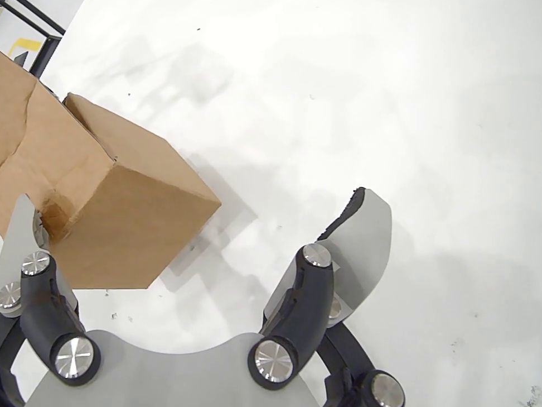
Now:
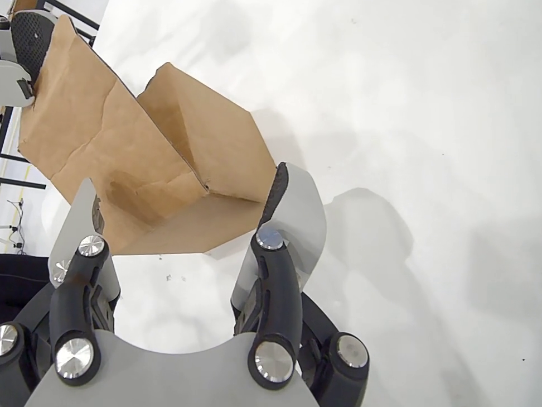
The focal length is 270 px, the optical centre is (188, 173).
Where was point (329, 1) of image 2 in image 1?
[290, 74]
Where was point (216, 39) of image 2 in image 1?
[184, 81]
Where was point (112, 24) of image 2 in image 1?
[77, 38]
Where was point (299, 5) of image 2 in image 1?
[264, 70]
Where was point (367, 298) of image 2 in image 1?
hidden
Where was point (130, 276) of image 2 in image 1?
hidden
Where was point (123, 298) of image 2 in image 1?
hidden
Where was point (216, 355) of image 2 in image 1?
on the gripper
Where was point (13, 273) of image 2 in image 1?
out of view
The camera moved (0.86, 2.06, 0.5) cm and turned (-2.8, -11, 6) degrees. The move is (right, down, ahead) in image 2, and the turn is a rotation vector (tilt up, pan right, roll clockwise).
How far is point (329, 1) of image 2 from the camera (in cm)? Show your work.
Match in image 1: (290, 74)
Lens distortion: too large to triangulate
Depth ≈ 16.3 cm
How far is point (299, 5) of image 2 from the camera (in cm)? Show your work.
Match in image 1: (264, 70)
Lens distortion: too large to triangulate
Depth ≈ 17.9 cm
